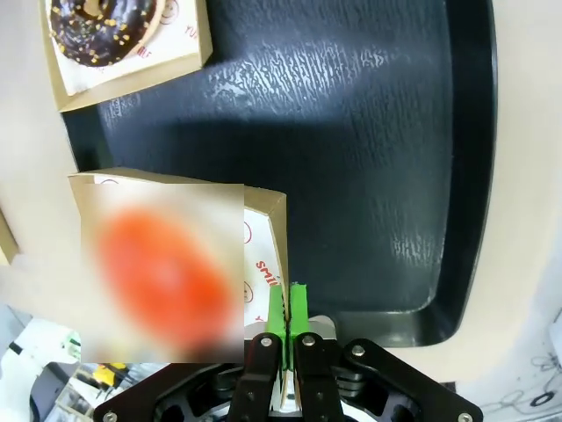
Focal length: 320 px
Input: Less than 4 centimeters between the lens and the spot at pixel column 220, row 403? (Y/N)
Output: N
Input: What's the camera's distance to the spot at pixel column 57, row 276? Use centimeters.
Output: 35.5 centimeters
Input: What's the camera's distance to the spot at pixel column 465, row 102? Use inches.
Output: 6.0 inches
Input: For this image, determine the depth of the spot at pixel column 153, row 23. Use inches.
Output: 5.9 inches
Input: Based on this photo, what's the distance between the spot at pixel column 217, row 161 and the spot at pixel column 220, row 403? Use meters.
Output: 0.157 meters
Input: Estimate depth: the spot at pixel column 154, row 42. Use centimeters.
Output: 17.3 centimeters
